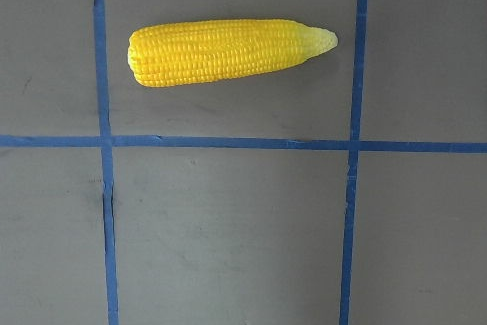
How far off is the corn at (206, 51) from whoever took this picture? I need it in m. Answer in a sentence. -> The camera is separated from the corn at (206, 51) by 0.390 m.
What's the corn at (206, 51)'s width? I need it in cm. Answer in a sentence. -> Measured across, the corn at (206, 51) comes to 4.8 cm.
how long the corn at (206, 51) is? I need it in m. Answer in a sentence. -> In real life, the corn at (206, 51) is about 0.182 m long.
